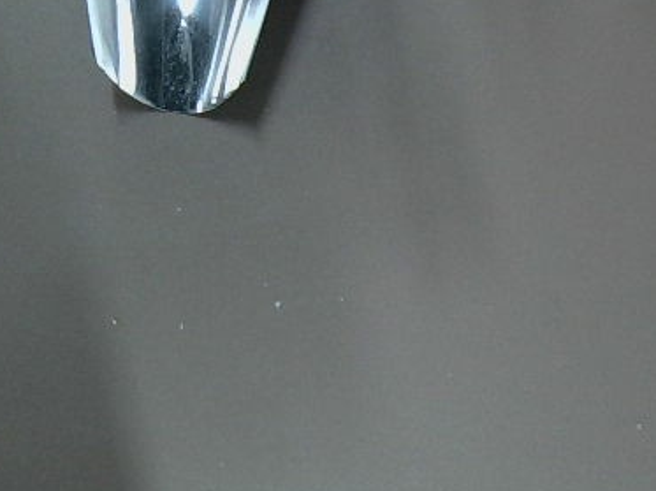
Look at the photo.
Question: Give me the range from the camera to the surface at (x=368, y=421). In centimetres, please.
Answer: The surface at (x=368, y=421) appears at a camera distance of 38.4 cm.

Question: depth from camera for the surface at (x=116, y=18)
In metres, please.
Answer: Measured from the camera, the surface at (x=116, y=18) is 0.374 m away.

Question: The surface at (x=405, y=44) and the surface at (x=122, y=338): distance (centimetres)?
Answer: The real-world distance between the surface at (x=405, y=44) and the surface at (x=122, y=338) is approximately 19.5 cm.

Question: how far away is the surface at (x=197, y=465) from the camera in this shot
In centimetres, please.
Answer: Relative to the camera, the surface at (x=197, y=465) sits at a depth of 37.9 cm.

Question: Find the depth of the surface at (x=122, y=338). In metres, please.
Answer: The z-distance from the camera to the surface at (x=122, y=338) is 0.384 m.

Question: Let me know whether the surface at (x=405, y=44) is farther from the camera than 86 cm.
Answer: No

